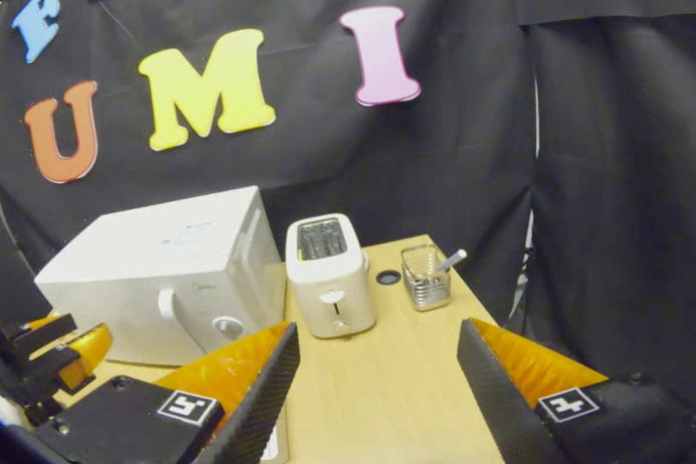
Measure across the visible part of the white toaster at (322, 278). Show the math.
Actual span ~ 12.5 cm
Opposite edges: (289, 284), (368, 270)
Apparent span = sqrt((368 - 289)**2 + (284 - 270)**2) = 80 px
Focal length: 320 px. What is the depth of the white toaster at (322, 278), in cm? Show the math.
Distance from the camera = focal length * actual span / apparent span = 320 * 12.5 / 80 = 50.0 cm
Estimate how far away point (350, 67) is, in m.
0.760
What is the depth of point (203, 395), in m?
0.074
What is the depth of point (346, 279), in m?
0.475
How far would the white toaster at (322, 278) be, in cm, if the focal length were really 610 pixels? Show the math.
Distance from the camera = focal length * actual span / apparent span = 610 * 12.5 / 80 = 95.3 cm
